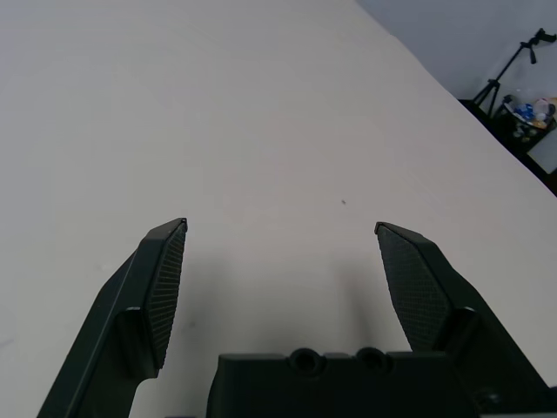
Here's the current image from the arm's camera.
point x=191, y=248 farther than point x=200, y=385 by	4.5 cm.
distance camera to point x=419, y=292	10.0 cm.
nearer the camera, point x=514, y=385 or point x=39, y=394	Point x=514, y=385.
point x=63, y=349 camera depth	15.9 cm.
